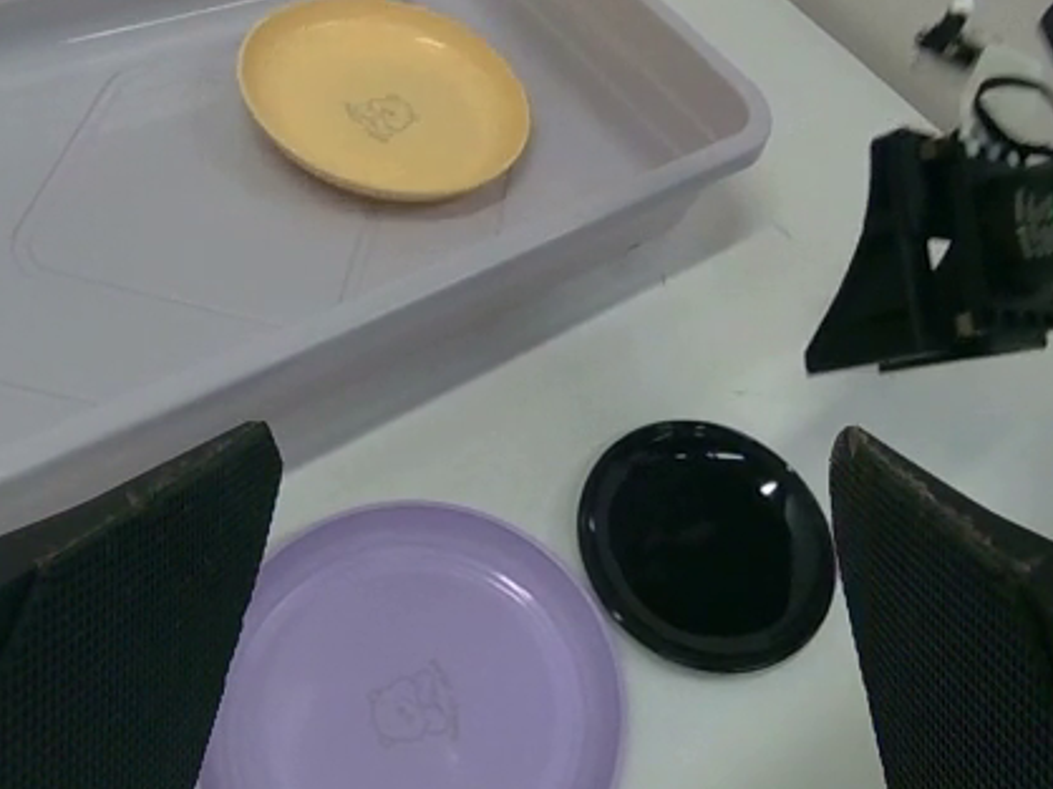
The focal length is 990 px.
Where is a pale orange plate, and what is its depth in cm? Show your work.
Position in the image: (381, 94)
Endpoints: (240, 62), (528, 135)
Size in the image = √((528 - 240)² + (135 - 62)²) = 297 px
True size ≈ 20.1 cm
Depth = focal length · true size / size in the image = 990 · 20.1 / 297 = 67.0 cm
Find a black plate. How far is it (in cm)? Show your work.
Position in the image: (706, 548)
Endpoints: (610, 450), (804, 644)
Size in the image = √((804 - 610)² + (644 - 450)²) = 274 px
True size ≈ 14.8 cm
Depth = focal length · true size / size in the image = 990 · 14.8 / 274 = 53.5 cm
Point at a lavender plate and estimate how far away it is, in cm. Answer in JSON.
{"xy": [411, 767], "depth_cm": 45.0}
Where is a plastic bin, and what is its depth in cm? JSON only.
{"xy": [59, 268], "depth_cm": 56.1}
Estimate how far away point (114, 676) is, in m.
0.099
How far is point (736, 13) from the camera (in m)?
0.897
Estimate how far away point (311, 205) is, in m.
0.633
